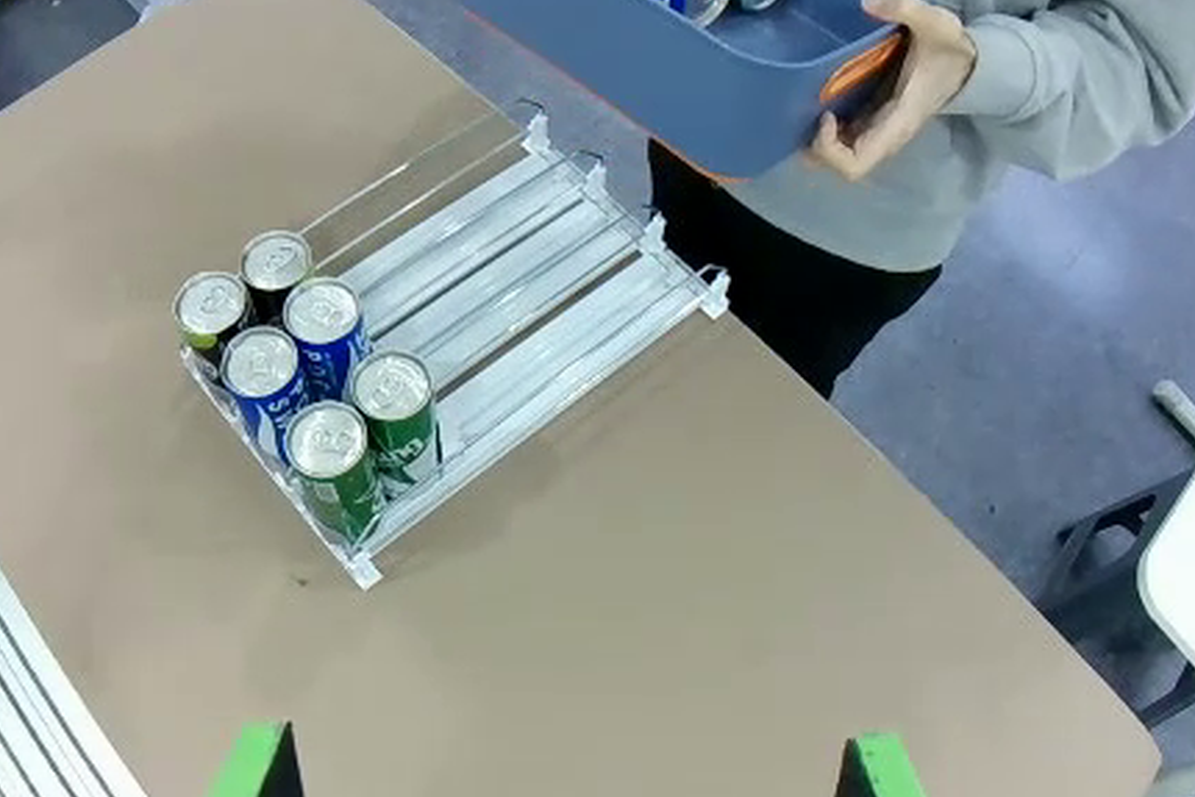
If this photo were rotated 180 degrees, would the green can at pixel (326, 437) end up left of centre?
No.

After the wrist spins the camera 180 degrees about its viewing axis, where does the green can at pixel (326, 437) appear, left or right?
Right.

